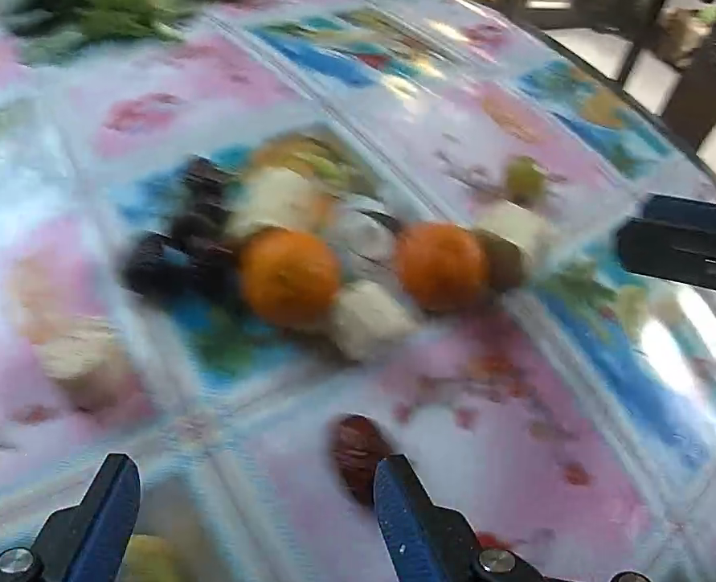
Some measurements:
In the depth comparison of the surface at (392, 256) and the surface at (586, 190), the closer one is the surface at (392, 256).
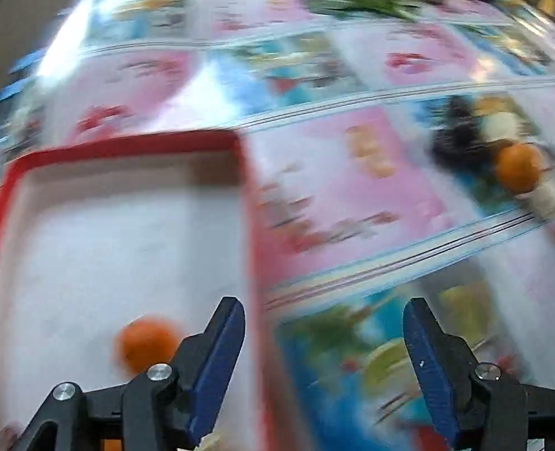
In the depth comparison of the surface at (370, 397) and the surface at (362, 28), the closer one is the surface at (370, 397).
